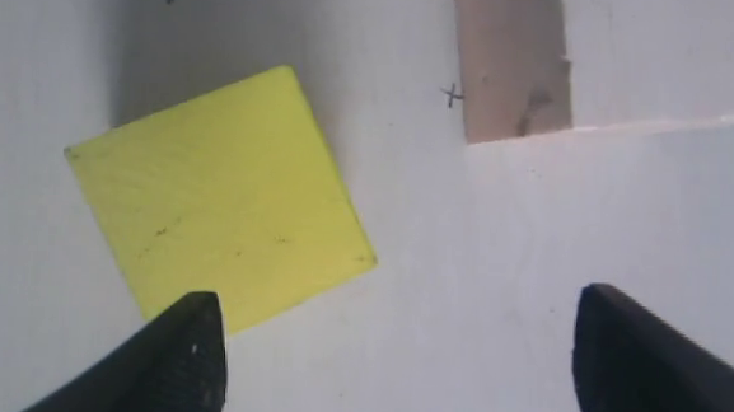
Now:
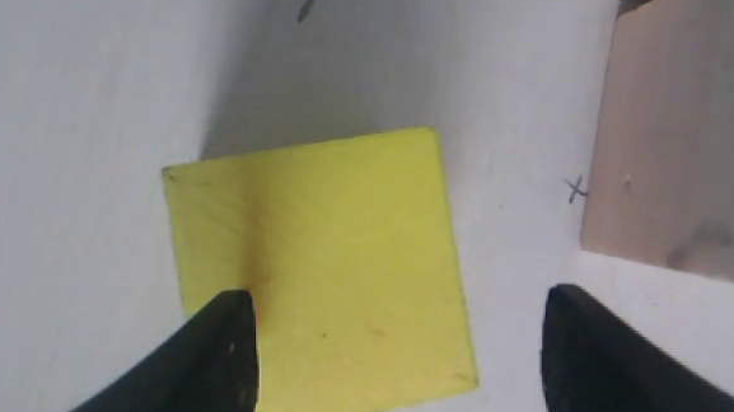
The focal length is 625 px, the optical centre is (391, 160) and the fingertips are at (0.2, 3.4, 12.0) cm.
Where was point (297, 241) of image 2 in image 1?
[195, 183]
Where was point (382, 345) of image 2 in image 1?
[288, 249]
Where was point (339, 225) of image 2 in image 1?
[227, 162]
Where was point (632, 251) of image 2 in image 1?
[499, 131]
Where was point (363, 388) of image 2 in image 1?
[281, 287]
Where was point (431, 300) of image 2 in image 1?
[321, 204]
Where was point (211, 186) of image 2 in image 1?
[109, 155]
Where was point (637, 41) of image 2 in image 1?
out of view
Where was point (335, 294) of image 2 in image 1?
[238, 219]
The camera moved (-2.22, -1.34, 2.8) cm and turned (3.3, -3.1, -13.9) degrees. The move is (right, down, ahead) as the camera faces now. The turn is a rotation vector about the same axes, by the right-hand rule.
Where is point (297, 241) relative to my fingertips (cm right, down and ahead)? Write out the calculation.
Same point in image 1: (195, 183)
Lens distortion: small
Without the rotation = (195, 183) rotated by (-3.3, 3.1, 13.9) degrees = (227, 175)
Disparity in x = 227 - 297 = -70 px
Pixels from centre = 227 - 391 = -164 px
Depth = (focal length · move right - pixels from centre · move ahead) / disparity = (625 · (-2.22) - (-164) · 2.8) / (-70) = (-1387.5 - (-459.2)) / (-70) = -928.3 / (-70) = 13.3 cm
Right of the camera = (x - centre x) · depth / focal length = (297 - 391) · 13.3 / 625 = -2.0 cm
Down from the camera = (y - centre y) · depth / focal length = (241 - 160) · 13.3 / 625 = 1.7 cm
From the fingertips = (right, down, depth) - fingertips = (-2.0, 1.7, 13.3) - (0.2, 3.4, 12.0) = (-2.2, -1.7, 1.3) cm
Between the fingers? no
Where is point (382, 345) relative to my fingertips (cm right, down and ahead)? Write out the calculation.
Same point in image 1: (288, 249)
Lens distortion: small
Without the rotation = (288, 249) rotated by (-3.3, 3.1, 13.9) degrees = (299, 261)
Disparity in y = 261 - 345 = -84 px
Pixels from centre = 261 - 160 = 101 px
Depth = (focal length · move down - pixels from centre · move ahead) / disparity = (625 · (-1.34) - 101 · 2.8) / (-84) = (-837.5 - 282.8) / (-84) = -1120.3 / (-84) = 13.3 cm
Right of the camera = (x - centre x) · depth / focal length = (382 - 391) · 13.3 / 625 = -0.2 cm
Down from the camera = (y - centre y) · depth / focal length = (345 - 160) · 13.3 / 625 = 3.9 cm
From the fingertips = (right, down, depth) - fingertips = (-0.2, 3.9, 13.3) - (0.2, 3.4, 12.0) = (-0.4, 0.5, 1.3) cm
Between the fingers? maybe
